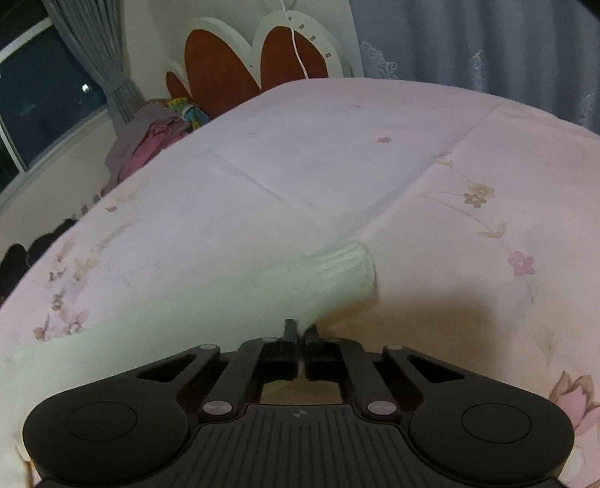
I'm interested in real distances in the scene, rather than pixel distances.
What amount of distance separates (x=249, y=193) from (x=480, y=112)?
1.219ft

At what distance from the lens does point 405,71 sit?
1.551 feet

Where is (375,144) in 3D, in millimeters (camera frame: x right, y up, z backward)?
(97, 139, -314)

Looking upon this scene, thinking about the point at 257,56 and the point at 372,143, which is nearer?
the point at 372,143

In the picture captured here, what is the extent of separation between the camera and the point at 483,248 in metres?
0.178

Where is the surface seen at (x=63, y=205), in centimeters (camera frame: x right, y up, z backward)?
(-157.8, 35.1, -135.3)

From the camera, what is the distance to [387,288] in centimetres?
18.2

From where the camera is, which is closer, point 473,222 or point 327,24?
point 473,222

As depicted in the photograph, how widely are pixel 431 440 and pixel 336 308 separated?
4.70 inches

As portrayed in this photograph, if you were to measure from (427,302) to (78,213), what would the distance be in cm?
194.1

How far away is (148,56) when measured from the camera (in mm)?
1303

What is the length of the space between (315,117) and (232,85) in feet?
2.690

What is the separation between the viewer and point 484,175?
0.229 meters

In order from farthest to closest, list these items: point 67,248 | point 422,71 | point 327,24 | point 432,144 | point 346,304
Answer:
point 327,24
point 422,71
point 67,248
point 432,144
point 346,304

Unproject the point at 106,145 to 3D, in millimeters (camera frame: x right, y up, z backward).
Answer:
(-1276, 746, -1427)

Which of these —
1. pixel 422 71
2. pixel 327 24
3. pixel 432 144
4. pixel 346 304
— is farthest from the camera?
pixel 327 24

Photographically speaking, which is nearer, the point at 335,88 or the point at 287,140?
the point at 287,140

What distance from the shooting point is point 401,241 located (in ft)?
0.676

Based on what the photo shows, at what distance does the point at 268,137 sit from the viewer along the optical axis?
40.8 centimetres

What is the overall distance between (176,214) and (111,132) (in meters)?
1.725

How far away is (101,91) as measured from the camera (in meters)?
1.255

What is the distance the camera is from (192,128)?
1175 mm

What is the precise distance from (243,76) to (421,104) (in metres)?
0.829
